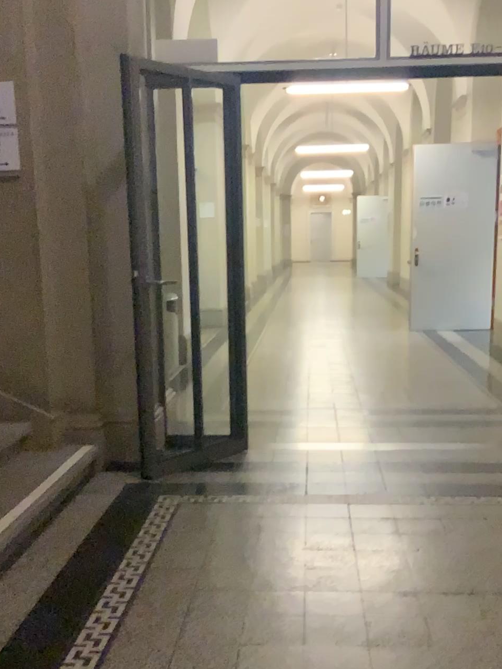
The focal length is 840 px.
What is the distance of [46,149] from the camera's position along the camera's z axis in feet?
14.4

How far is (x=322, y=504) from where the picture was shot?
392cm

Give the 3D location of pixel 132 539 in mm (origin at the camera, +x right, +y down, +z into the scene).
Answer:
(-499, 868, 3510)

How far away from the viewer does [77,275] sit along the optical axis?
15.1ft

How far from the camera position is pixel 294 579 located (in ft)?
10.0

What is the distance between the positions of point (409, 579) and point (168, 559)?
941 millimetres

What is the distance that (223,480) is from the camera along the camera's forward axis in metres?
4.32

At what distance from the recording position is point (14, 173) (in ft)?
14.1

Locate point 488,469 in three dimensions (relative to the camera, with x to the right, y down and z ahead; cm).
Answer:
(126, 72, 443)

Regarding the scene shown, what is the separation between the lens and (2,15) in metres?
4.23

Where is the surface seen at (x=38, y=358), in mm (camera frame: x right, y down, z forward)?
(-1113, 129, 4423)

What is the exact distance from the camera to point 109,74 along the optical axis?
4670 millimetres

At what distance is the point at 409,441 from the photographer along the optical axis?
195 inches
